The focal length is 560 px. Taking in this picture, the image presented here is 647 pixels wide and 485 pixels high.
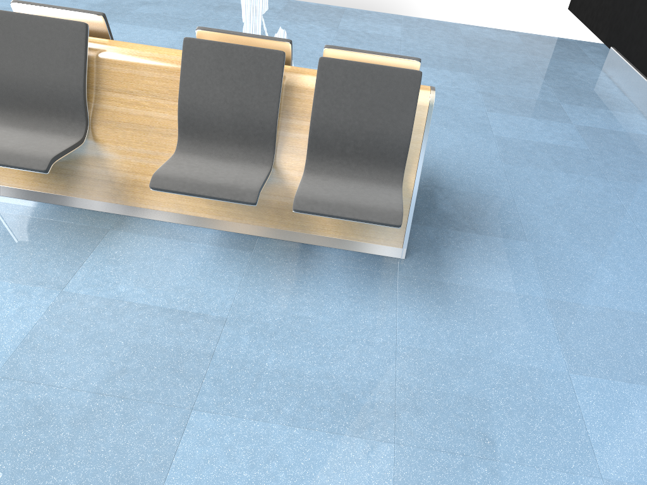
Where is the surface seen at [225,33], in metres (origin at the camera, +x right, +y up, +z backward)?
(-0.49, 1.04, -2.80)

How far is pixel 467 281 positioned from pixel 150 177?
5.61ft

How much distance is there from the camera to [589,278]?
2.95 metres

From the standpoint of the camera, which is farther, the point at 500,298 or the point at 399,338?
the point at 500,298

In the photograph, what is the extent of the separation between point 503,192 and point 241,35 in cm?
192

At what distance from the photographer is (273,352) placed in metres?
2.29

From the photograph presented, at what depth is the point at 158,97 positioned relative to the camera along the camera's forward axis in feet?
9.18

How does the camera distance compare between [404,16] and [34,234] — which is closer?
[34,234]

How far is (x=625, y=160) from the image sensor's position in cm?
426

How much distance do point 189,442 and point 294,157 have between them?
147 cm

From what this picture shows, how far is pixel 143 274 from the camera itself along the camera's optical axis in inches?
102

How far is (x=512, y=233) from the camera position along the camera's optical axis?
3.23 metres

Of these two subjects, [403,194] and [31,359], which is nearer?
[31,359]

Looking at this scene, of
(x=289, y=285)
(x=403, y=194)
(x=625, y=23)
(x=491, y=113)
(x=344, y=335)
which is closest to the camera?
(x=344, y=335)

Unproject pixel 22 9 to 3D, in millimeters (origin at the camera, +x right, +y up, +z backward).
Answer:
(-1541, 1192, -2868)

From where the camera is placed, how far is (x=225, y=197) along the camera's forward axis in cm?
250

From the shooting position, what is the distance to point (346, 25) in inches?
259

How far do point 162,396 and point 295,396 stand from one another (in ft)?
1.60

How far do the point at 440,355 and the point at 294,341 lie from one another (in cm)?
62

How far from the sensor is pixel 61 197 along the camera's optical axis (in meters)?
2.97

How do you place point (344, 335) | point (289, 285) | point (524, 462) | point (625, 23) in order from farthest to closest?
point (625, 23), point (289, 285), point (344, 335), point (524, 462)

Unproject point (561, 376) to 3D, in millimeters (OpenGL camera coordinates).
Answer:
(1000, -562, -2356)

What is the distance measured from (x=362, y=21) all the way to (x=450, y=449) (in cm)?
589
